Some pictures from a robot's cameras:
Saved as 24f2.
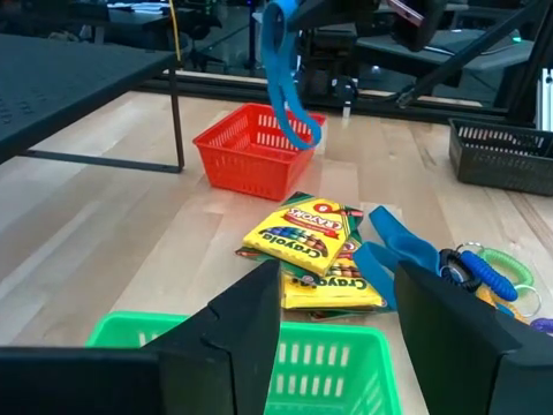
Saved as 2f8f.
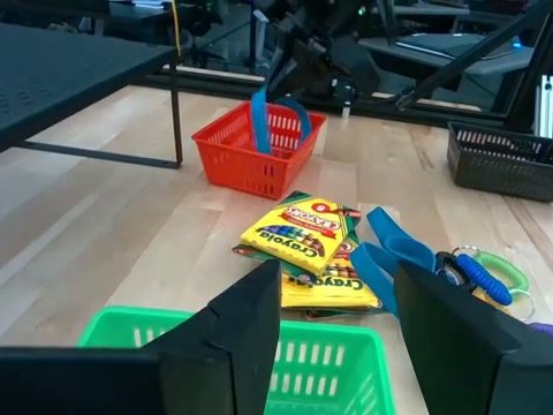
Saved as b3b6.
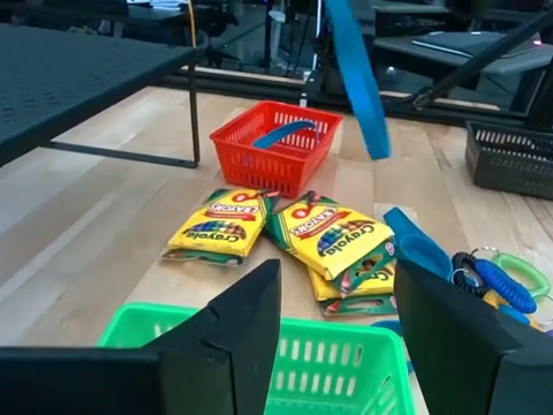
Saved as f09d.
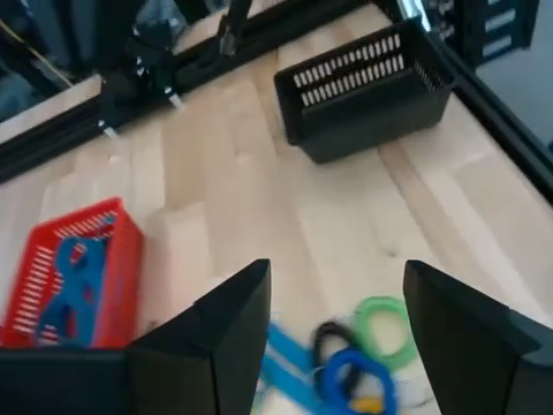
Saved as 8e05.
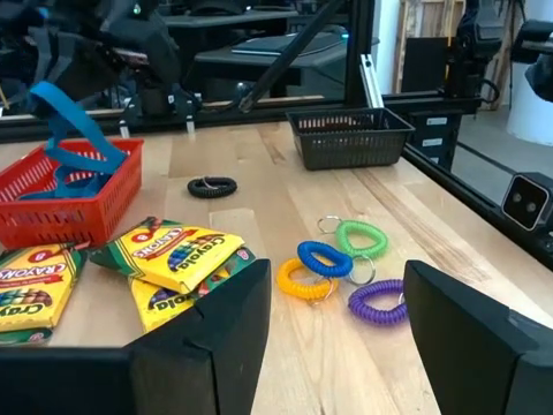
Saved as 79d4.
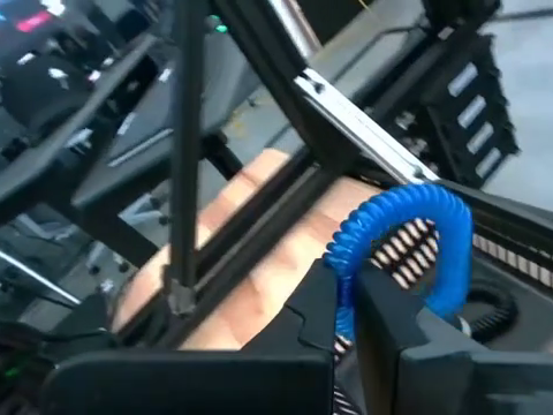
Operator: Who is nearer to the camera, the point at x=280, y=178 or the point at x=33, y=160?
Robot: the point at x=280, y=178
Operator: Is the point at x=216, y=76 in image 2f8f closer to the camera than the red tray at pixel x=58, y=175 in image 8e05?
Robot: no
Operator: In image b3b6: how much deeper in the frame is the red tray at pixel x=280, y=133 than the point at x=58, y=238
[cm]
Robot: 13.9 cm
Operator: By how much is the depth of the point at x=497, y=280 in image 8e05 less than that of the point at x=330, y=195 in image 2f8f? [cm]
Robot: 12.6 cm
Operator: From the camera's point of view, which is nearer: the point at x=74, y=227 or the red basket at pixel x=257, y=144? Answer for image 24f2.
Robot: the point at x=74, y=227
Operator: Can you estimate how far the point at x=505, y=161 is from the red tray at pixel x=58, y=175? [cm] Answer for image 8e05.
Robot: 263.0 cm
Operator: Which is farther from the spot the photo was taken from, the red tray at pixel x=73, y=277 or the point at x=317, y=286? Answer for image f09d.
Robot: the red tray at pixel x=73, y=277
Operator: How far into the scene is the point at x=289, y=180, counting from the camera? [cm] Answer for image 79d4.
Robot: 37.4 cm
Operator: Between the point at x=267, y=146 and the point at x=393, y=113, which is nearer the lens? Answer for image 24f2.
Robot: the point at x=267, y=146
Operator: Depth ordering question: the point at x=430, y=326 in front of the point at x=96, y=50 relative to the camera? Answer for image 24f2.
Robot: yes
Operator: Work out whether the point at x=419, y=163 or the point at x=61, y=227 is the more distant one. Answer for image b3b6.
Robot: the point at x=419, y=163
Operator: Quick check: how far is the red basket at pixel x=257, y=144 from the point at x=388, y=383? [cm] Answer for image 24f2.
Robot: 37.6 cm
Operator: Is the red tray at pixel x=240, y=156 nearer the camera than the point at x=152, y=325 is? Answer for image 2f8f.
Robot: no
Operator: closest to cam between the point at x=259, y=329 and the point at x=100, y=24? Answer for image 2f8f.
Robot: the point at x=259, y=329
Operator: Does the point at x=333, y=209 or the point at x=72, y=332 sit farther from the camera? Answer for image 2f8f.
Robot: the point at x=333, y=209
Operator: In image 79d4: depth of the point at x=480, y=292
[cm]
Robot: 21.1 cm
